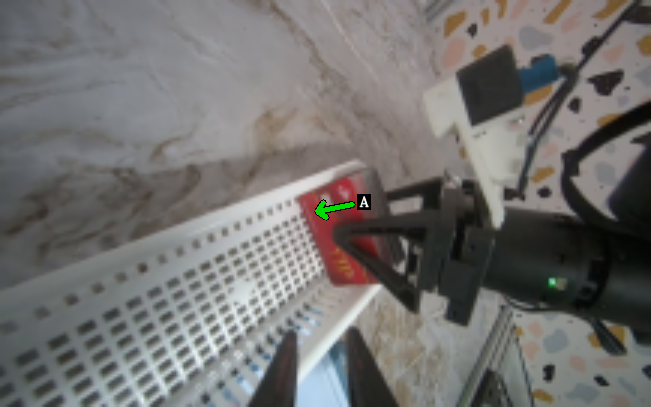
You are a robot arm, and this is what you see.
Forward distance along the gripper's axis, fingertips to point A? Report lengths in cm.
10.9 centimeters
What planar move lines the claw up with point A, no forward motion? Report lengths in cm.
0.1 centimeters left; 0.4 centimeters up
